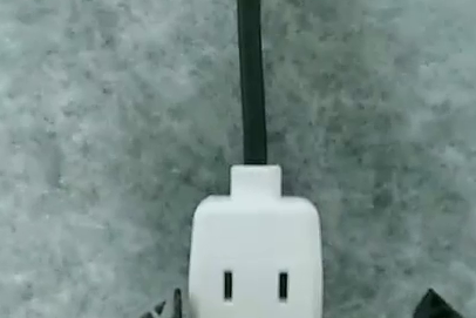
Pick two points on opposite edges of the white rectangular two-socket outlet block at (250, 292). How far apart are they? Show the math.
Physical span ≈ 2.8 cm
Edges: (189, 292), (321, 292)
Apparent span = 321 - 189 = 132 px
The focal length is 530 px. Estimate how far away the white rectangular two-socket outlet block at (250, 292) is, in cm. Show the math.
Distance from the camera = focal length * physical span / apparent span = 530 * 2.8 / 132 = 11.2 cm
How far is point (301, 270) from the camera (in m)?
0.111
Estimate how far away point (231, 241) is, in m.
0.110
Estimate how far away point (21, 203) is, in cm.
13.4
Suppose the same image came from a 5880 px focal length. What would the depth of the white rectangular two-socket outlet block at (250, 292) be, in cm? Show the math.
Distance from the camera = focal length * physical span / apparent span = 5880 * 2.8 / 132 = 124.7 cm
